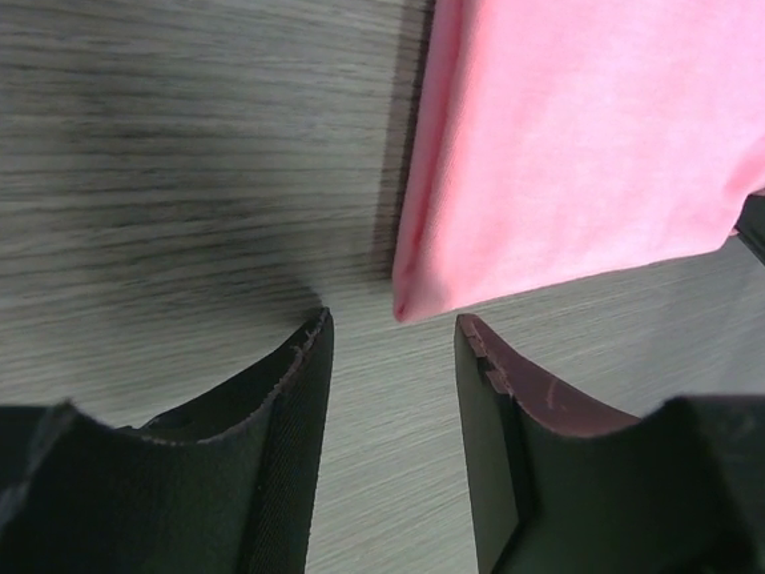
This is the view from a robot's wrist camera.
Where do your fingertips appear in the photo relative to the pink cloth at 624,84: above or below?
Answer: The fingertips appear below the pink cloth at 624,84 in the photo.
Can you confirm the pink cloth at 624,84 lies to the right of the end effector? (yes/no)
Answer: Yes.
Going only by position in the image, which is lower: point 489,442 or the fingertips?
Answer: Point 489,442 is lower in the image.
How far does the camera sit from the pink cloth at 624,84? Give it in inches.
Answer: The range from the camera to the pink cloth at 624,84 is 6.5in.
